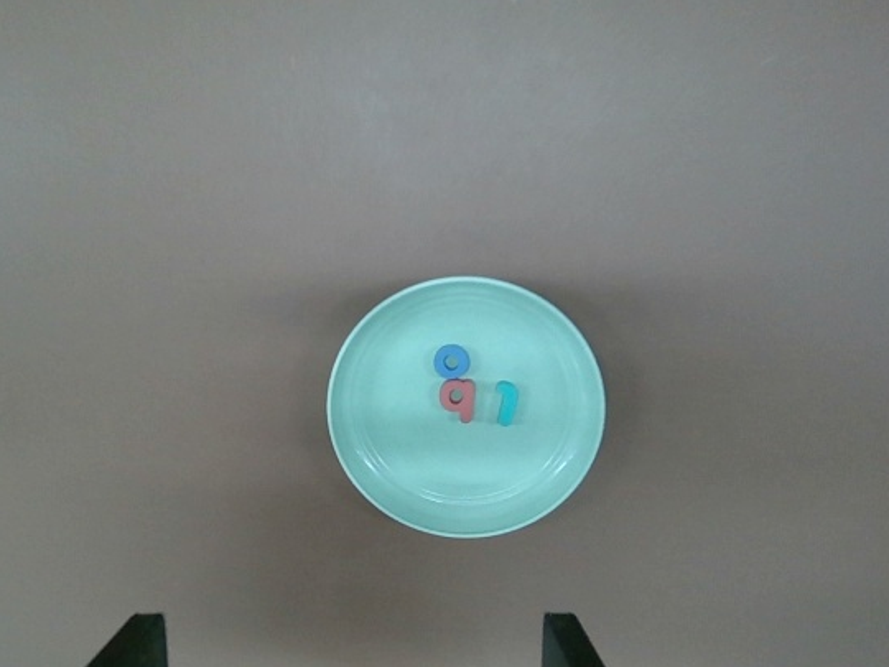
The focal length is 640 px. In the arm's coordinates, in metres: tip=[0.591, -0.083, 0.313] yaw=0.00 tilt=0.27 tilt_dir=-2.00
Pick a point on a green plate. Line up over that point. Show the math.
Green plate: at (448, 476)
Where the gripper would land: (431, 330)
Error right in the image: about 0.013 m
Error up in the image: about -0.113 m
Image right, in the arm's axes = (cos(yaw), sin(yaw)) = (cos(0.00), sin(0.00)) = (1.000, 0.000)
Image up, in the arm's axes = (-sin(yaw), cos(yaw)) = (0.000, 1.000)
Move = error right * image right + error up * image up = 0.013 * (1.000, 0.000) + (-0.113) * (0.000, 1.000) = (0.013, -0.113) m
Goal = tip + move = (0.591, -0.083) + (0.013, -0.113) = (0.604, -0.196) m
Distance to move = sqrt(0.013^2 + (-0.113)^2) = 0.114 m
Already lined up (within 0.02 m)? 0.114 >= 0.02, so no
